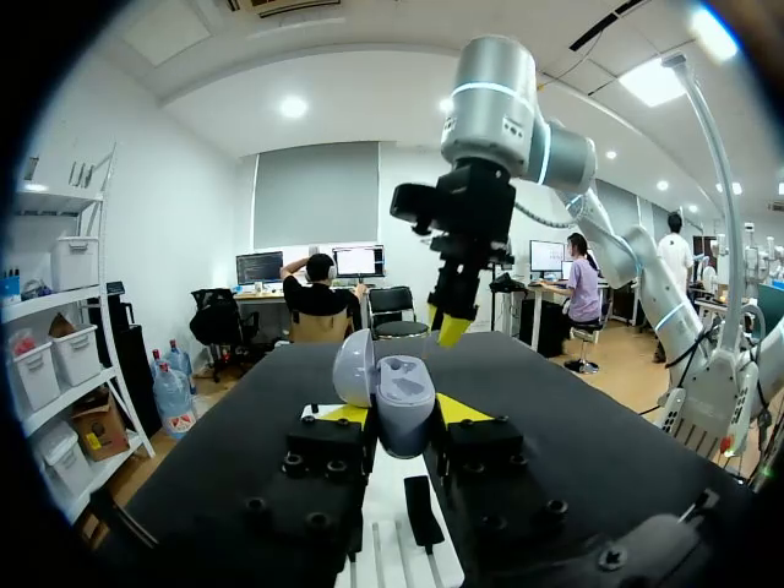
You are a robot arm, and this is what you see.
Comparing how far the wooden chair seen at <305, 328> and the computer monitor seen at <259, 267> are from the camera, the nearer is the wooden chair.
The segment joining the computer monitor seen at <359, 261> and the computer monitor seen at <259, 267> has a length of 109.7 centimeters.
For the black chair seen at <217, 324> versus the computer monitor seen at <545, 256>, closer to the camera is the black chair.
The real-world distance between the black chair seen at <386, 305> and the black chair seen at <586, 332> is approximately 188.8 centimeters.
